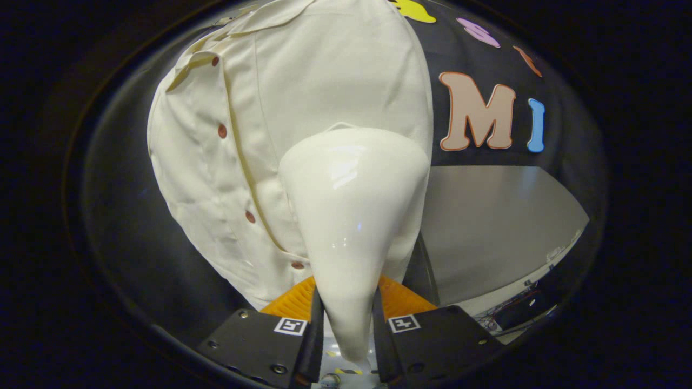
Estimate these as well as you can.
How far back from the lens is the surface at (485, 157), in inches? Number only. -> 16.0
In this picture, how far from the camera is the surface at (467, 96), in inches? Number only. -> 11.6
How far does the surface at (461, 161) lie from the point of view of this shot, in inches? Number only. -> 16.8
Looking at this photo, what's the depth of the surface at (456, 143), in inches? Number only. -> 15.4
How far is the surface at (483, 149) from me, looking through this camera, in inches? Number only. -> 15.5
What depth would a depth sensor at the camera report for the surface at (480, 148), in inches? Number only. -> 15.5
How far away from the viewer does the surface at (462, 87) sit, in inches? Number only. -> 11.0
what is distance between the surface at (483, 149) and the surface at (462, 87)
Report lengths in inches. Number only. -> 8.9
